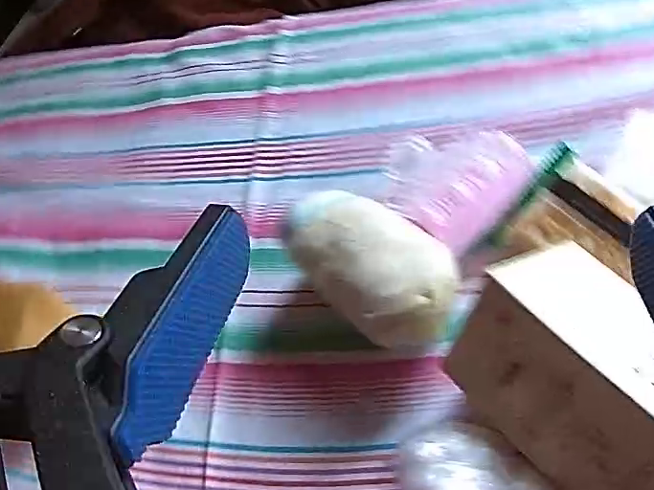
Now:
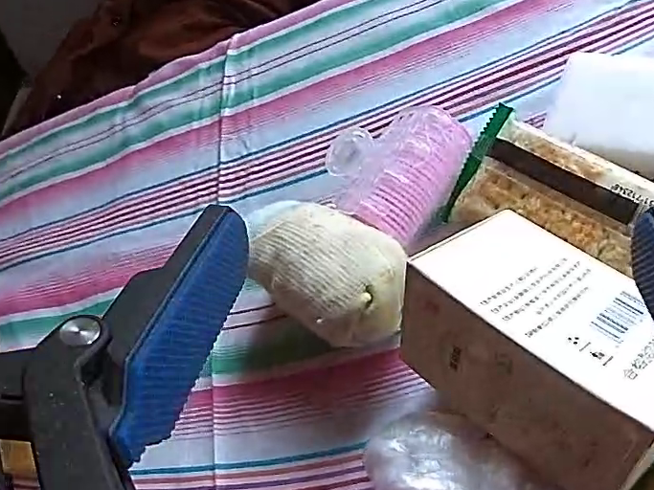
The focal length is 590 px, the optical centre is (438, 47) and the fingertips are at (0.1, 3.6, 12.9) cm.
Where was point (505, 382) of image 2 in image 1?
[561, 402]
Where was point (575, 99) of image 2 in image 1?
[634, 150]
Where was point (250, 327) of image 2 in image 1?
[274, 309]
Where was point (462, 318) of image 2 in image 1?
[534, 334]
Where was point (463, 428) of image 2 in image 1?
[497, 442]
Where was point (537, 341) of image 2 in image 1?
[606, 366]
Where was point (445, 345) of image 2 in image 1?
[503, 360]
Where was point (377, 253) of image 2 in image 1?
[435, 260]
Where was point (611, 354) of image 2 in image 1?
out of view
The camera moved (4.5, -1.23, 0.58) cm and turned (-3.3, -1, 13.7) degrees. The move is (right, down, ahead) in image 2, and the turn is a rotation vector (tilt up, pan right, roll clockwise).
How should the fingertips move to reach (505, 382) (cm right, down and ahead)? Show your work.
In image 1: (561, 402)
Lens distortion: too large to triangulate
Depth by eye ≈ 15.6 cm
Right of the camera ≈ 2.0 cm
Down from the camera ≈ 10.1 cm
From the fingertips = (right, down, depth) − fingertips = (2.0, 10.1, 15.6) − (0.1, 3.6, 12.9) = (1.9, 6.5, 2.7) cm
Would the fingertips close on that exact spot? no
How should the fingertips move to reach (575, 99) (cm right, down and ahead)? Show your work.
In image 1: (634, 150)
Lens distortion: too large to triangulate
Depth by eye ≈ 27.6 cm
Right of the camera = (x − centre x) × depth ÷ focal length = (575 − 438) × 27.6 ÷ 590 = 6.4 cm
Down from the camera = (y − centre y) × depth ÷ focal length = (99 − 47) × 27.6 ÷ 590 = 2.4 cm
From the fingertips = (right, down, depth) − fingertips = (6.4, 2.4, 27.6) − (0.1, 3.6, 12.9) = (6.3, -1.2, 14.7) cm
Would the fingertips close on that exact spot? no
